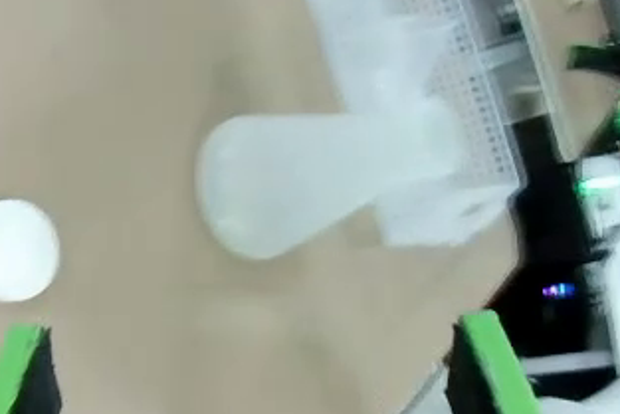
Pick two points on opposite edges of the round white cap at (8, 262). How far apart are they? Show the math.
Actual size ≈ 5.3 cm
Edges: (8, 201), (8, 302)
Size in the image = 302 − 201 = 101 px
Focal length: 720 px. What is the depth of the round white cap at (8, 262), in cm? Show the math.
Depth = focal length × actual size / size in the image = 720 × 5.3 / 101 = 37.8 cm
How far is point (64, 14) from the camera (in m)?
0.43
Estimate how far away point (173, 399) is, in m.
0.43
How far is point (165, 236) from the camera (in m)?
0.46
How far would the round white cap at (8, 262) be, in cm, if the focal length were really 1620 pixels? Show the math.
Depth = focal length × actual size / size in the image = 1620 × 5.3 / 101 = 85.0 cm
